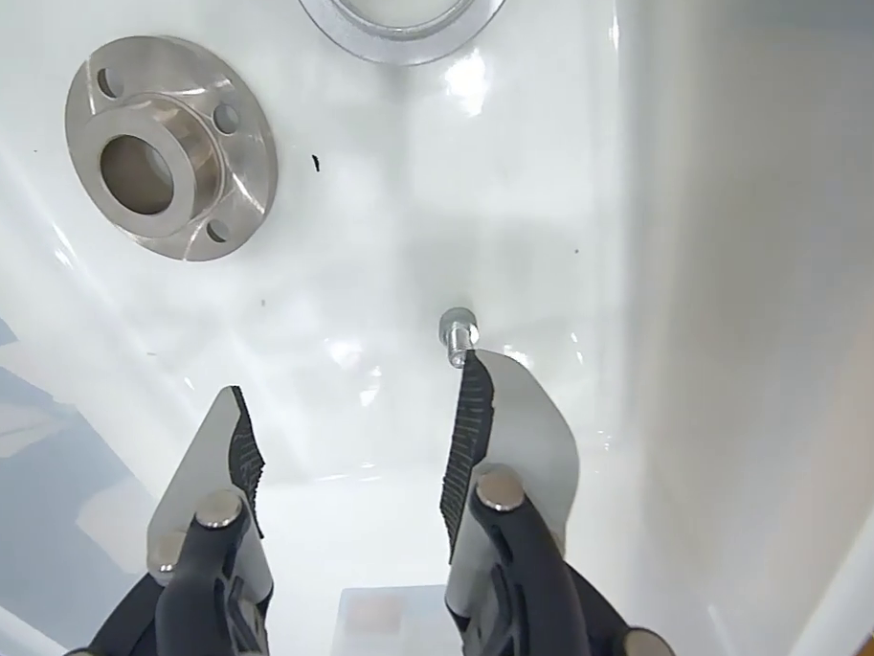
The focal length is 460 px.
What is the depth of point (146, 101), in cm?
10.4
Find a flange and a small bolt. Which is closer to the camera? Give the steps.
Flange: at (171, 160), depth ≈ 10.5 cm
Small bolt: at (455, 332), depth ≈ 15.2 cm
Depths: 10.5 < 15.2
Closer: flange
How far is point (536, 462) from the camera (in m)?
0.094
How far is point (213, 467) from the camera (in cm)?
9.8
